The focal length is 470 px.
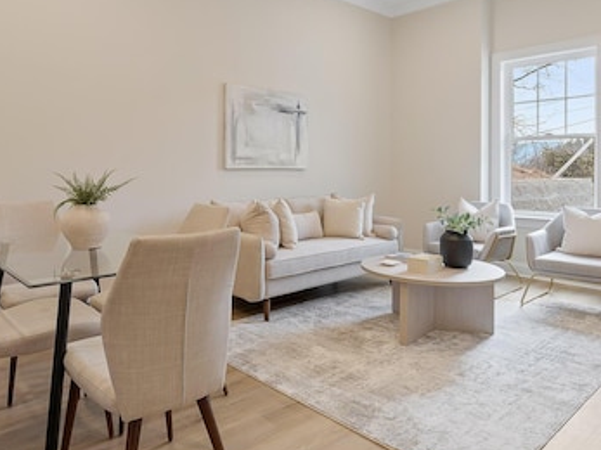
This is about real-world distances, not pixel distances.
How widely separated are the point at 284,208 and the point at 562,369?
2322 millimetres

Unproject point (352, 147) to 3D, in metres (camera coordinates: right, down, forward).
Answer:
(0.60, -0.94, 5.57)

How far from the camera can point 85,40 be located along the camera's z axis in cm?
326

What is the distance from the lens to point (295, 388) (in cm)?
255

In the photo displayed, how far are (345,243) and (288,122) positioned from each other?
138cm

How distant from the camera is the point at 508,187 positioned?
5425mm

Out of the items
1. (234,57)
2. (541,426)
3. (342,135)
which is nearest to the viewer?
(541,426)

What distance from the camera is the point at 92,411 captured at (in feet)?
7.53

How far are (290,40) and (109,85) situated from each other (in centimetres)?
206

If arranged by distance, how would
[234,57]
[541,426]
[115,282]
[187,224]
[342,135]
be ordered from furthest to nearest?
1. [342,135]
2. [234,57]
3. [187,224]
4. [541,426]
5. [115,282]

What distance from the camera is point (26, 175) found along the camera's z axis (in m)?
3.07

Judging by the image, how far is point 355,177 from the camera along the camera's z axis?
565cm

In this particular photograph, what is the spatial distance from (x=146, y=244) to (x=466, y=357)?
2365 millimetres

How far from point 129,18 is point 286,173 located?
2.13 meters

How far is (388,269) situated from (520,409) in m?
1.24

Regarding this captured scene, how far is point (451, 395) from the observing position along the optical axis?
2519 millimetres

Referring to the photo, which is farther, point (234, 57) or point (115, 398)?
point (234, 57)

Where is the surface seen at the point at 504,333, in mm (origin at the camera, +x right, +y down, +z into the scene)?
(1402, 728, 3454)

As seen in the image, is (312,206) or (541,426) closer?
(541,426)

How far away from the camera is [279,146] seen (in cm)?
469

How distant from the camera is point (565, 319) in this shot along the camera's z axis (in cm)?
380

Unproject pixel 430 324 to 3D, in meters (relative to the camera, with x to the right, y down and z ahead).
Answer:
(0.90, 0.68, 3.45)
